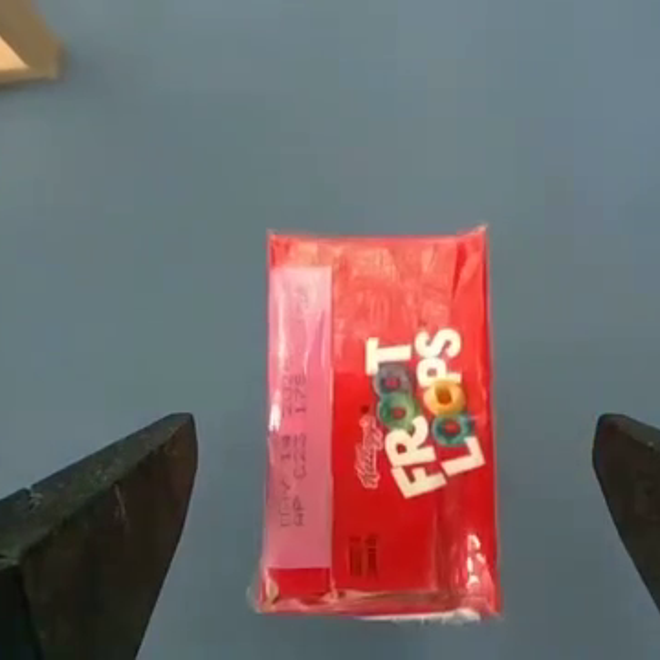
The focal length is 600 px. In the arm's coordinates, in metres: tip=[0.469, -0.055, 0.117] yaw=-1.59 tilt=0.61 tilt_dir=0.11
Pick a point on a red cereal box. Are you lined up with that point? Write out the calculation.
Red cereal box: pixel (382, 523)
Going straight down, the gripper lands at: (399, 439)
Error right in the picture ≈ -0.003 m
Error up in the picture ≈ -0.015 m
Picture right, in the arm's axes = (cos(yaw), sin(yaw)) = (cos(-1.59), sin(-1.59)) = (-0.019, -1.000)
Picture up, in the arm's axes = (-sin(yaw), cos(yaw)) = (1.000, -0.019)
Move = error right × picture right + error up × picture up = -0.003 × (-0.019, -1.000) + (-0.015) × (1.000, -0.019) = (-0.015, 0.003) m
Goal = tip + move = (0.469, -0.055) + (-0.015, 0.003) = (0.454, -0.052) m
Length of the move = √((-0.015)² + 0.003²) = 0.015 m
Lined up (within 0.02 m)? 0.015 < 0.02, so yes
